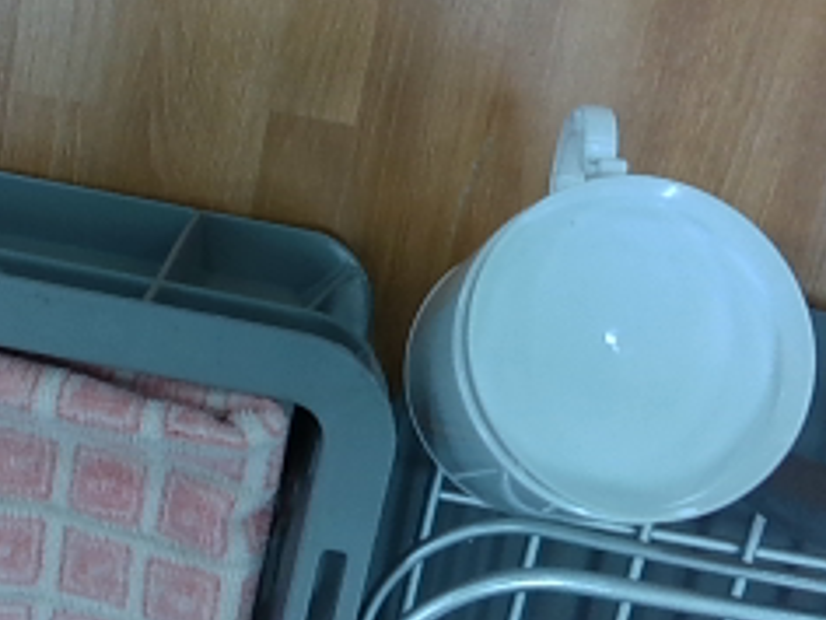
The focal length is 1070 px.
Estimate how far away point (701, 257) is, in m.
0.210
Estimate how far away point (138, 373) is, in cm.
23.4
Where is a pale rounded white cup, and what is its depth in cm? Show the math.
Pixel: (610, 366)
Endpoints: (490, 238), (743, 491)
Apparent size = sqrt((743 - 490)^2 + (491 - 238)^2) = 358 px
Actual size: about 6.7 cm
Distance = focal length * actual size / apparent size = 1070 * 6.7 / 358 = 20.0 cm
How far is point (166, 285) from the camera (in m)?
0.243
